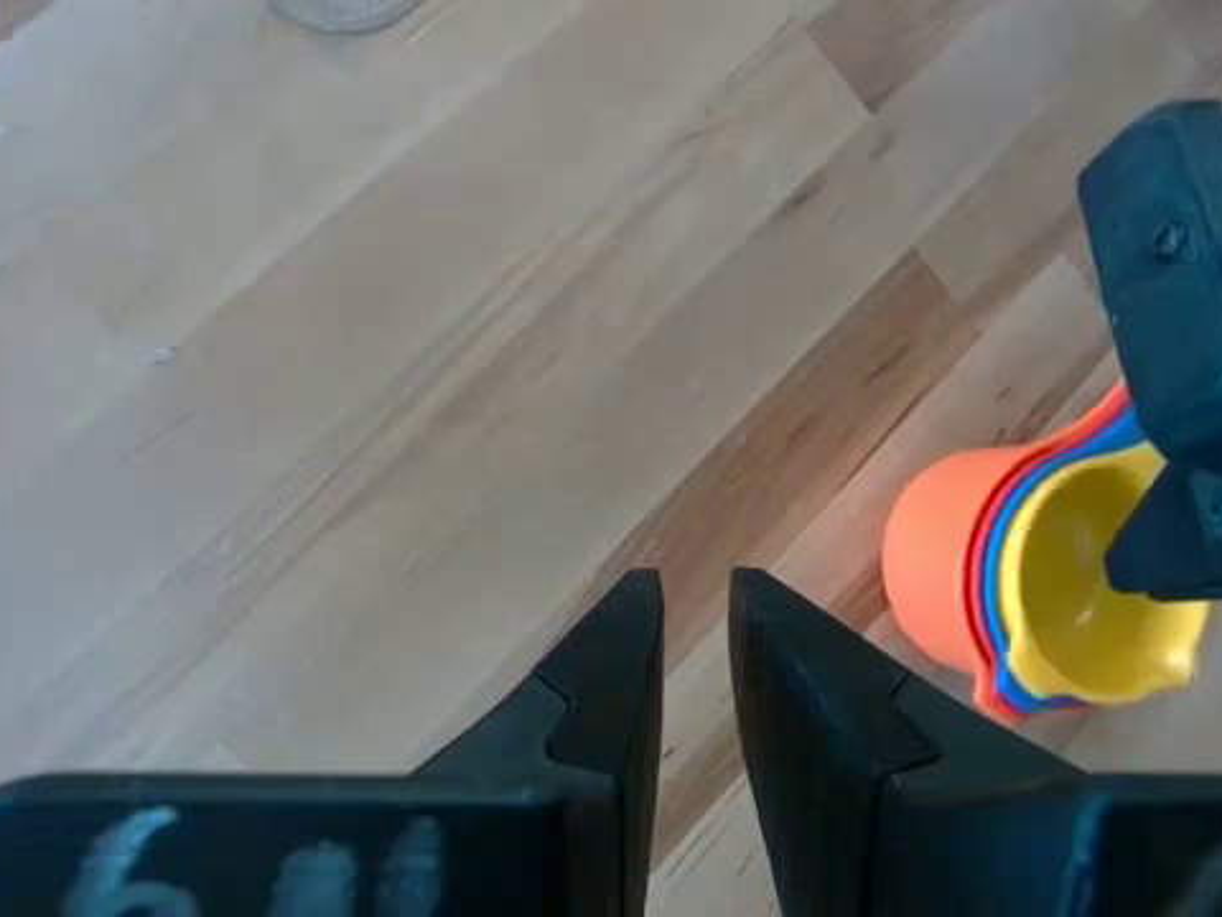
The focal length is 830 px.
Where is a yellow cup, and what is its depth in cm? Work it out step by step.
Position in the image: (1083, 574)
Edge pixels: (1057, 473), (1129, 701)
Size in pixels = sqrt((1129 - 1057)**2 + (701 - 473)**2) = 239 px
Actual size ~ 7.3 cm
Distance from the camera = focal length * actual size / size in pixels = 830 * 7.3 / 239 = 25.4 cm
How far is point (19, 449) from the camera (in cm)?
22.5
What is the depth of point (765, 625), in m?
0.087
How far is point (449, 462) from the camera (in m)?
0.257
